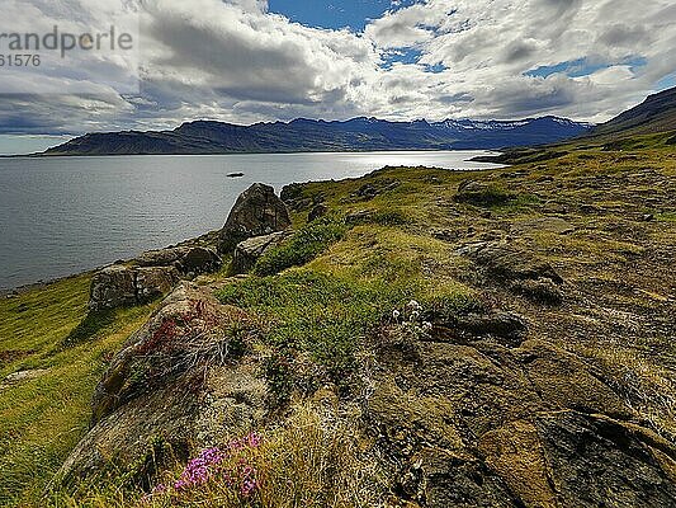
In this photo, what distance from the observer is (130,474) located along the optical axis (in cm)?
710

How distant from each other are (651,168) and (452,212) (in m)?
49.6

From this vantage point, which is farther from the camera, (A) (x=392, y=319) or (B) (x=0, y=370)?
(B) (x=0, y=370)

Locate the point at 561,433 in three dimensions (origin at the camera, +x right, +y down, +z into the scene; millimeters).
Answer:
(3903, 3144, 7015)

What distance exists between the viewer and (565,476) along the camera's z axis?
6.20 metres

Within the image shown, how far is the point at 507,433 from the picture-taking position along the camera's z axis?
719cm

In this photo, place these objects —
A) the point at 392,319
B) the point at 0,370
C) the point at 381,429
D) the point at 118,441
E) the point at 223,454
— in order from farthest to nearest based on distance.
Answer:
the point at 0,370, the point at 392,319, the point at 118,441, the point at 381,429, the point at 223,454

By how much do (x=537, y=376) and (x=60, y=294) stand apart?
2872 inches

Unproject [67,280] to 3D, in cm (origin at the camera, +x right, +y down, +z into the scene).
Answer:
(-5173, 499, 7438)

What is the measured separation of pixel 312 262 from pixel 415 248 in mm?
5642

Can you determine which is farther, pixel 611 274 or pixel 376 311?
pixel 611 274

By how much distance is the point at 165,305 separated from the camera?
1427cm

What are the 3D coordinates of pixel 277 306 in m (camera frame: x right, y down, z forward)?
(-2.31, 1.99, 14.88)

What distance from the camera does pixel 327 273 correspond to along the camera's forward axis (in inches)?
745

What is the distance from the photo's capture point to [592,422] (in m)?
7.23

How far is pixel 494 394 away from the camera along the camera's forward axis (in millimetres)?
8434

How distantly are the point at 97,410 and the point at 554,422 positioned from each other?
42.2 feet

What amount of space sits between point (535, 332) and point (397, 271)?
6832 millimetres

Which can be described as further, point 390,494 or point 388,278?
point 388,278

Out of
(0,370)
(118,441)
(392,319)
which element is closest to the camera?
(118,441)

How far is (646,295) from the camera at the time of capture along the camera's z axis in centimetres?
1512

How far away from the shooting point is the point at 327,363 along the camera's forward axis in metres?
10.4

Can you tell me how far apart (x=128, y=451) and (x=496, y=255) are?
15.7 meters
